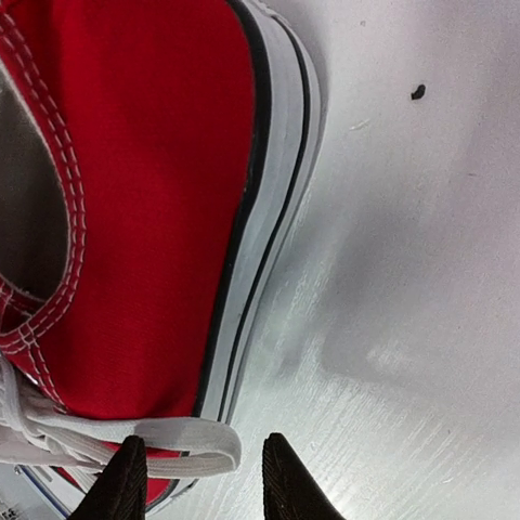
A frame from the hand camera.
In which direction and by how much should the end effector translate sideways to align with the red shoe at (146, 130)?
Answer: Left: 1.2 cm.
